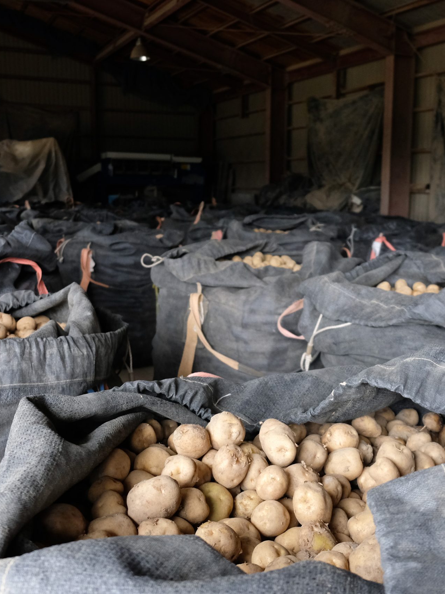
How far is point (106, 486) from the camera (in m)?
0.952
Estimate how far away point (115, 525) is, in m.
0.855
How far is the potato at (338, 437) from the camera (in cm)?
111.2
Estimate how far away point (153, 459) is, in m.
1.032
